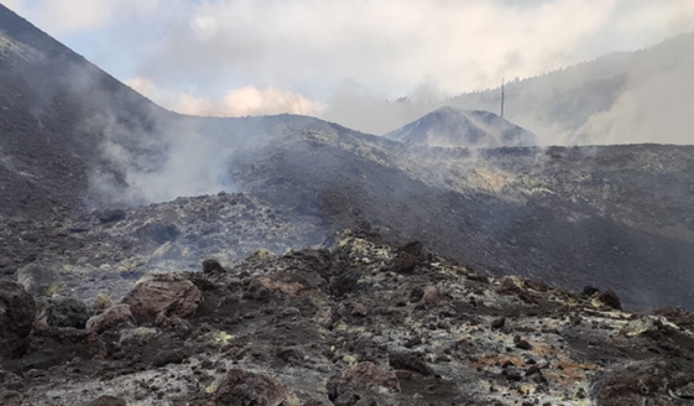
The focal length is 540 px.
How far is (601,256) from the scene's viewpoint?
2887 cm

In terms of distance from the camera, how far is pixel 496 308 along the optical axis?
36.9 feet

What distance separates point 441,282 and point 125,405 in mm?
7443

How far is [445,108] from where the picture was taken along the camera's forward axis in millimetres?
62715

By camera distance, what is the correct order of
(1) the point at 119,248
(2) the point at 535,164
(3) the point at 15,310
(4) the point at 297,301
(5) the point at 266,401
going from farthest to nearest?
(2) the point at 535,164, (1) the point at 119,248, (4) the point at 297,301, (3) the point at 15,310, (5) the point at 266,401

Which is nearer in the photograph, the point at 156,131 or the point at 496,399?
the point at 496,399

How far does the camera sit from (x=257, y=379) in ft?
25.2

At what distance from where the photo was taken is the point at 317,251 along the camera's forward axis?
15733 millimetres

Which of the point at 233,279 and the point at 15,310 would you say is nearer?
the point at 15,310

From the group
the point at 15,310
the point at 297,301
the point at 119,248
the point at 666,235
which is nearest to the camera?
the point at 15,310

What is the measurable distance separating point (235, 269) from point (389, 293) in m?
4.43

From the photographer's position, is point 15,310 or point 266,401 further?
point 15,310

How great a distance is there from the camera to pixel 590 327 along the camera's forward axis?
1014 centimetres

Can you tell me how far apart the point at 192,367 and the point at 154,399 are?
111 centimetres

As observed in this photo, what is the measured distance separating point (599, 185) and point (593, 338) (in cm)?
3039

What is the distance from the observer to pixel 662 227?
3296 centimetres

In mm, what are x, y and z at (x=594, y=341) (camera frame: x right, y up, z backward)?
(4324, -2410, -9619)

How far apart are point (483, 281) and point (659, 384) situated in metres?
5.13

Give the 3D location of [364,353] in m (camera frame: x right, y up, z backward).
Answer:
(0.30, -2.63, -9.58)

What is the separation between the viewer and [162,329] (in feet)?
33.3

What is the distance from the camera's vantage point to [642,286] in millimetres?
27255

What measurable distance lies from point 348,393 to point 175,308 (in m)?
4.51

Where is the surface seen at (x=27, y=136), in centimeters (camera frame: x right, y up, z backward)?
(-1538, 319, -2586)
